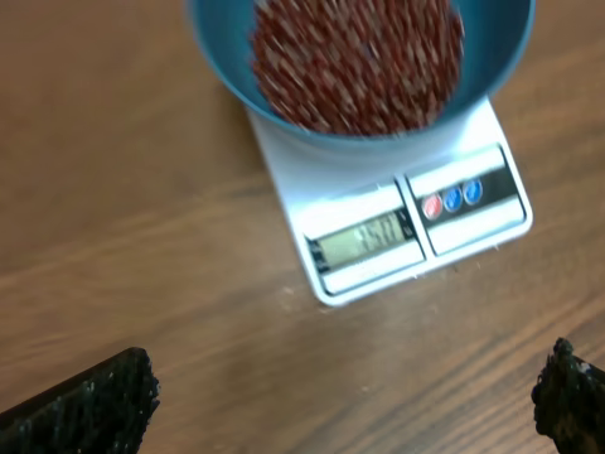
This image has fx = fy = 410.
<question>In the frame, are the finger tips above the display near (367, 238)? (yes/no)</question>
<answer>No.</answer>
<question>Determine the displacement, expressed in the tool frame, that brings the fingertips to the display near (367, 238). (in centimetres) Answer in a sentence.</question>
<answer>The hand-frame displacement from the fingertips to the display near (367, 238) is 0.7 cm to the right, 4.9 cm down and 16.1 cm forward.</answer>
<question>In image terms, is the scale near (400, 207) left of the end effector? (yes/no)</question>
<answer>No</answer>
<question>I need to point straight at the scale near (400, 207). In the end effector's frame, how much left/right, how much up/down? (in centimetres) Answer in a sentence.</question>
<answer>Aligning the claw with the scale near (400, 207) in the tool frame takes 2.8 cm to the right and 3.2 cm down.</answer>
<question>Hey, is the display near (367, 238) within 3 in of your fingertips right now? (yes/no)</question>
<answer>No</answer>
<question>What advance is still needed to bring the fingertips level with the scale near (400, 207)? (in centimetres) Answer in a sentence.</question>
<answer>The gripper's remaining advance to be level with the scale near (400, 207) is 17.2 cm.</answer>
